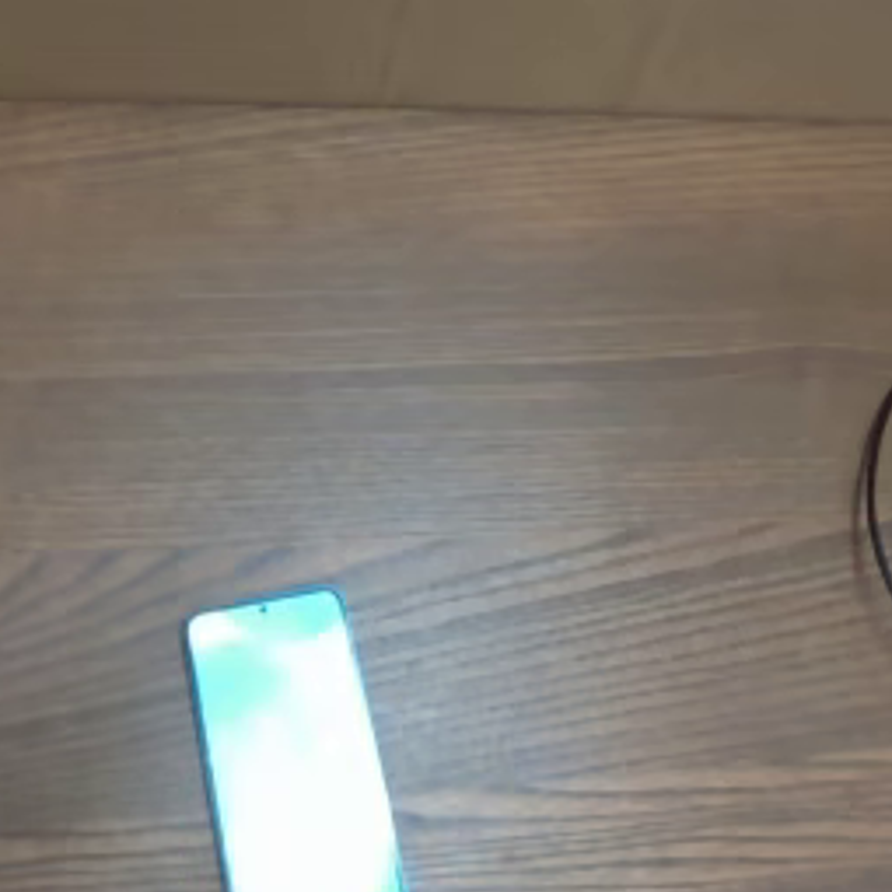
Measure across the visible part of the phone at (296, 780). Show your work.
Actual size ≈ 7.6 cm
Opposite edges: (212, 798), (381, 764)
Size in the image = √((381 - 212)² + (798 - 764)²) = 172 px
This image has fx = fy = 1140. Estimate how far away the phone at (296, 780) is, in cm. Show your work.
Depth = focal length × actual size / size in the image = 1140 × 7.6 / 172 = 50.4 cm
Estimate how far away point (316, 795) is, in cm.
50.8
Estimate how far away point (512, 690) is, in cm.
54.8
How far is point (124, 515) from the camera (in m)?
0.548
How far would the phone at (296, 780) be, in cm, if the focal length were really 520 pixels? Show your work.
Depth = focal length × actual size / size in the image = 520 × 7.6 / 172 = 23.0 cm
